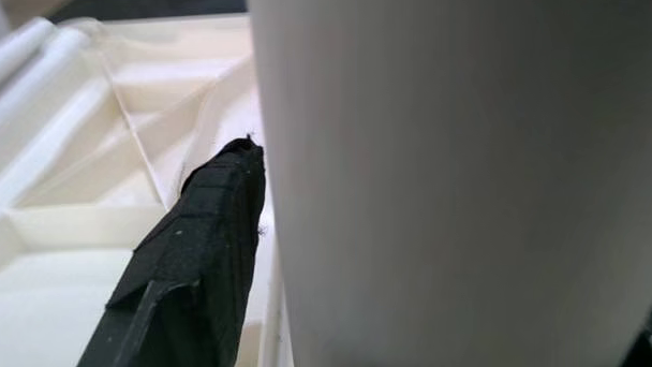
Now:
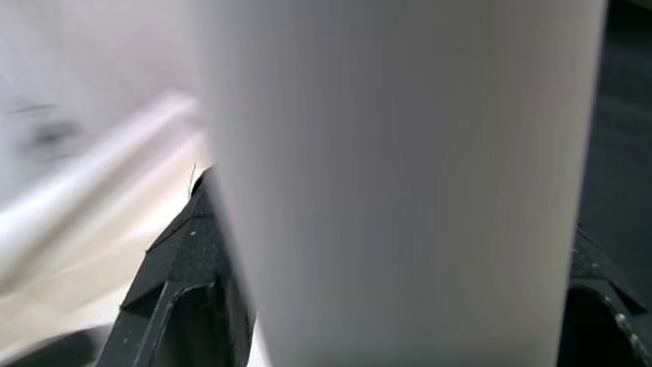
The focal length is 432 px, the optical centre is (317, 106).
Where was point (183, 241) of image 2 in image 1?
on the gripper
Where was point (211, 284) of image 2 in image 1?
on the gripper
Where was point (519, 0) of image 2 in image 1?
out of view
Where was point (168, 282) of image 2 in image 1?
on the gripper
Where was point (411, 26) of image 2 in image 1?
out of view
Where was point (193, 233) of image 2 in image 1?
on the gripper
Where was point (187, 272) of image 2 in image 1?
on the gripper
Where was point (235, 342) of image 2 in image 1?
on the gripper
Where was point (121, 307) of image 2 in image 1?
on the gripper
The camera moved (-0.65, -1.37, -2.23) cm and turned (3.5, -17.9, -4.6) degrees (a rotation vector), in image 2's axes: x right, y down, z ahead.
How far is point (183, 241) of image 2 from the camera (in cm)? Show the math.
Match in image 1: it moves with the camera, so can't triangulate
Depth by eye ≈ 6.7 cm
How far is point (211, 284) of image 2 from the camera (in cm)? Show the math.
Match in image 1: it moves with the camera, so can't triangulate
Depth by eye ≈ 6.2 cm
